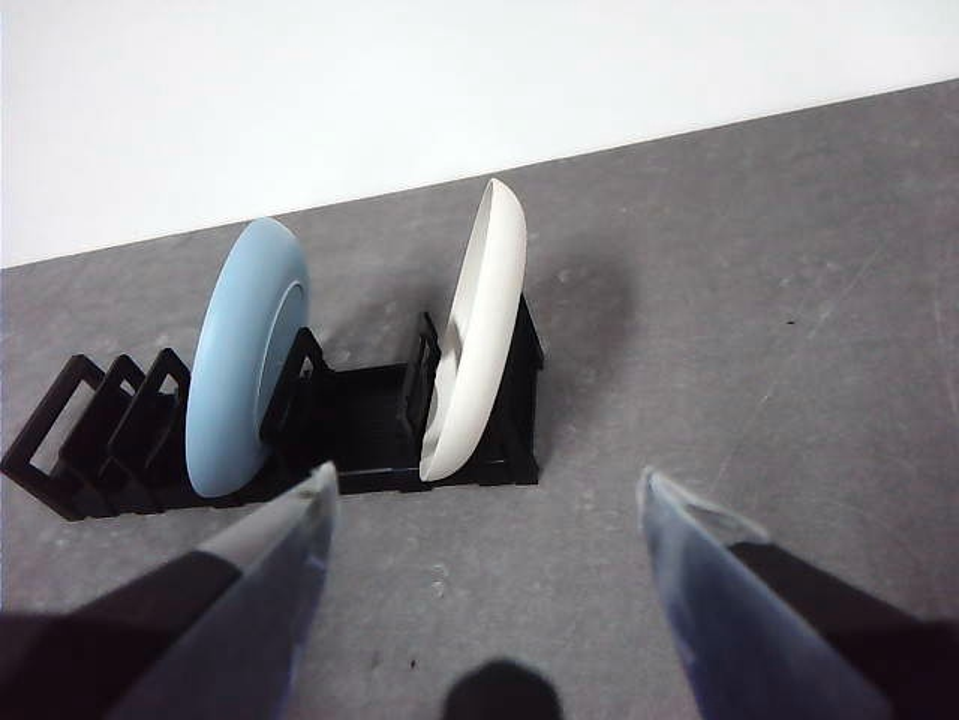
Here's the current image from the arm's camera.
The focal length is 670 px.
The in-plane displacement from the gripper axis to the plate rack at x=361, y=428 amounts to 0.10 meters left and 0.18 meters down.
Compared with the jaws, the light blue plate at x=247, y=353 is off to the left.
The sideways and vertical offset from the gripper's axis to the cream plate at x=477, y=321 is 0.01 meters left and 0.04 meters down.
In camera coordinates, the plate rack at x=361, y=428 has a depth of 0.54 meters.
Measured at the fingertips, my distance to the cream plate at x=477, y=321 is 0.22 meters.
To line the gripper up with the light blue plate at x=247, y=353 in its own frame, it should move 0.14 meters left and 0.07 meters down.
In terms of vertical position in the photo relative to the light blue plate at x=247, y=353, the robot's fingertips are further down.
